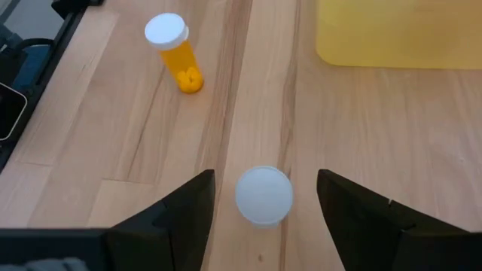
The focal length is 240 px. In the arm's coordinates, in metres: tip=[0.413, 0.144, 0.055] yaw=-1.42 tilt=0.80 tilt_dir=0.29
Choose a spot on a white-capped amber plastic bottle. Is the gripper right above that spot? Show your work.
White-capped amber plastic bottle: pixel (166, 31)
Spot straight below the gripper: (265, 178)
Offset right in the image ≈ -0.059 m
Offset up in the image ≈ 0.096 m
Image right, in the arm's axes = (cos(yaw), sin(yaw)) = (cos(-1.42), sin(-1.42)) = (0.150, -0.989)
Image up, in the arm's axes = (-sin(yaw), cos(yaw)) = (0.989, 0.150)
Move = offset right × image right + offset up × image up = -0.059 × (0.150, -0.989) + 0.096 × (0.989, 0.150) = (0.086, 0.073) m
Target = tip + move = (0.413, 0.144) + (0.086, 0.073) = (0.499, 0.217) m
Length of the move = √(0.086² + 0.073²) = 0.113 m
Lined up (within 0.02 m)? 0.113 ≥ 0.02, so no
